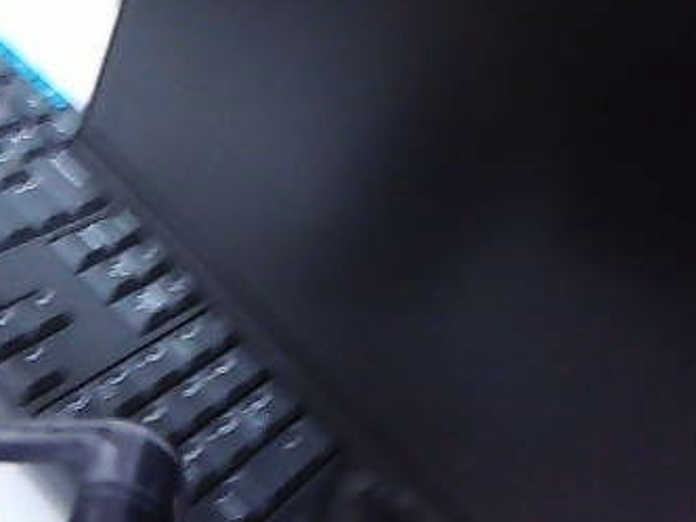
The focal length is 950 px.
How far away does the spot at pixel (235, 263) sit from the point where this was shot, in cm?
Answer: approximately 29.8 centimetres
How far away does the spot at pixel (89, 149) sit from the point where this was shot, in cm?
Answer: approximately 32.6 centimetres
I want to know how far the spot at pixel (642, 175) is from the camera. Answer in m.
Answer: approximately 0.209 metres
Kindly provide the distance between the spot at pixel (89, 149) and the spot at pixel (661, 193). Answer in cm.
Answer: approximately 19.7 centimetres
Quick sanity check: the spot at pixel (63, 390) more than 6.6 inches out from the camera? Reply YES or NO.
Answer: YES
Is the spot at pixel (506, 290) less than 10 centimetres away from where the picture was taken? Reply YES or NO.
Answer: NO
